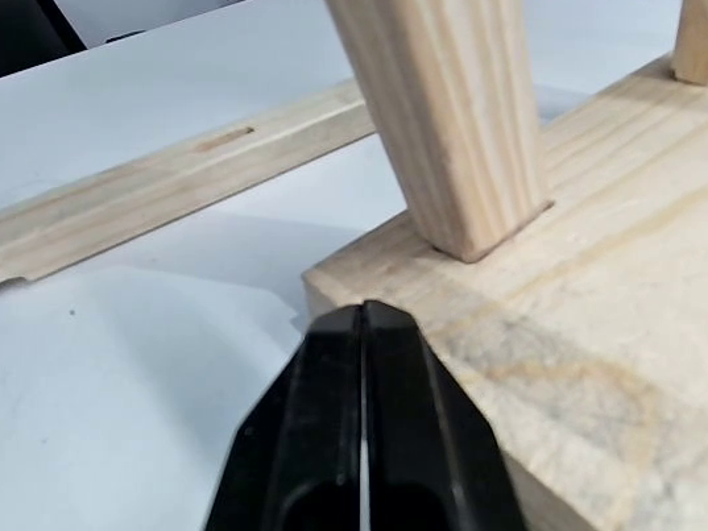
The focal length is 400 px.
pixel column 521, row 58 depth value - 103 millimeters.
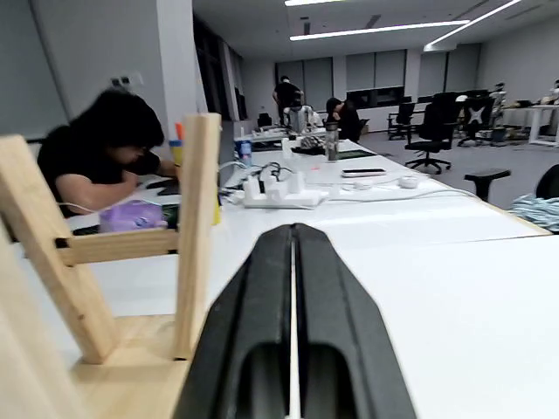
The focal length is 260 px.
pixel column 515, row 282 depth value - 344 millimeters.
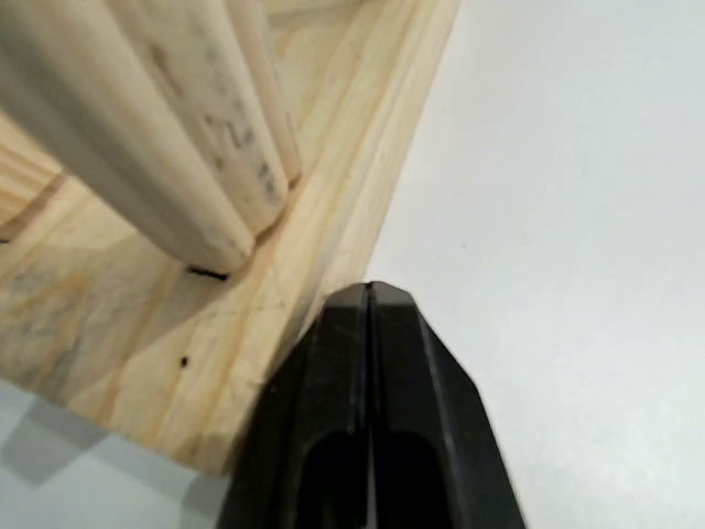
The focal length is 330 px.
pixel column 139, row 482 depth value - 90 millimeters.
